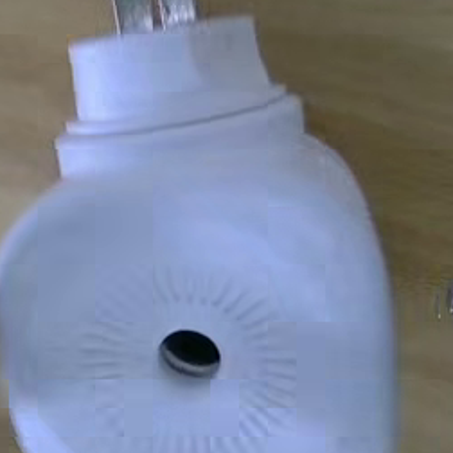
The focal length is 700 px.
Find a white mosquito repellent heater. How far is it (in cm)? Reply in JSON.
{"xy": [195, 302], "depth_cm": 8.8}
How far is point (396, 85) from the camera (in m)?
0.11
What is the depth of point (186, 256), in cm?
8.6
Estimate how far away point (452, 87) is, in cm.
11.0
